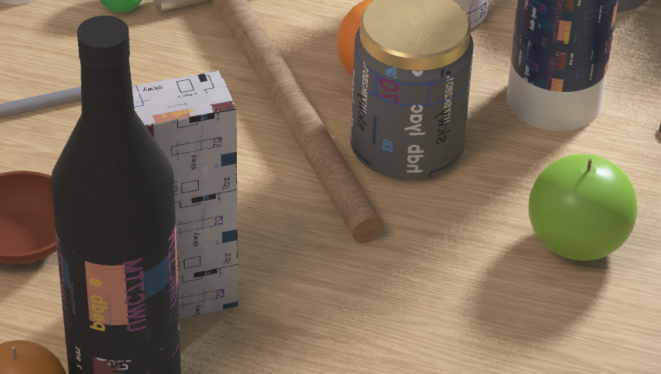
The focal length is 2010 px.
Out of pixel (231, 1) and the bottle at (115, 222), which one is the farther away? pixel (231, 1)
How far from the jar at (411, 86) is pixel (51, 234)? 28 centimeters
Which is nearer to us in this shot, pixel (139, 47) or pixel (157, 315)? pixel (157, 315)
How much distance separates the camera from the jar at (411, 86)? 145 centimeters
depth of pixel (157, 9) 167 centimeters
